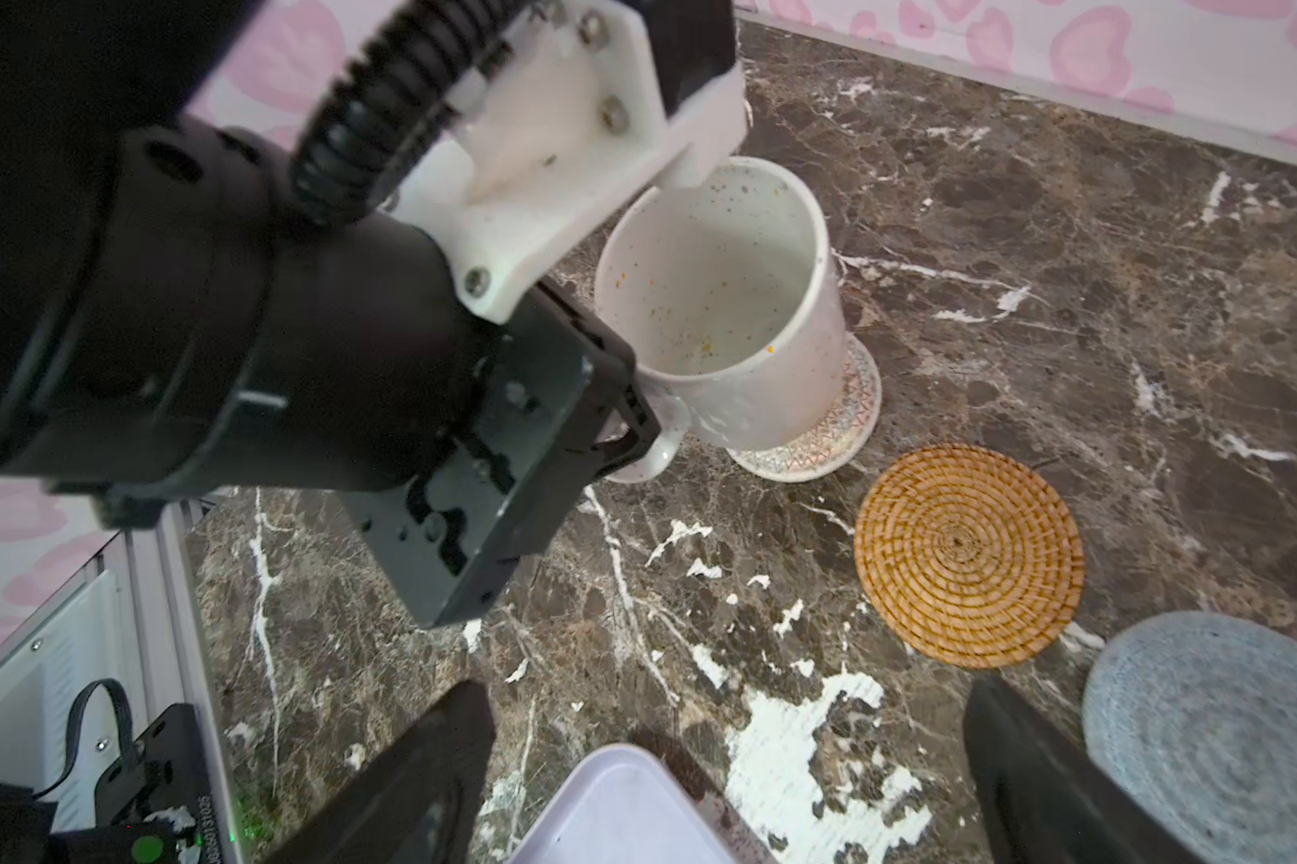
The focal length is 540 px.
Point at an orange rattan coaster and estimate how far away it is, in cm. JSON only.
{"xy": [970, 557], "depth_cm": 27.2}
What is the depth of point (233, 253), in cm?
7.8
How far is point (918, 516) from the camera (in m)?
0.289
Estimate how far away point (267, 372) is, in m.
0.083
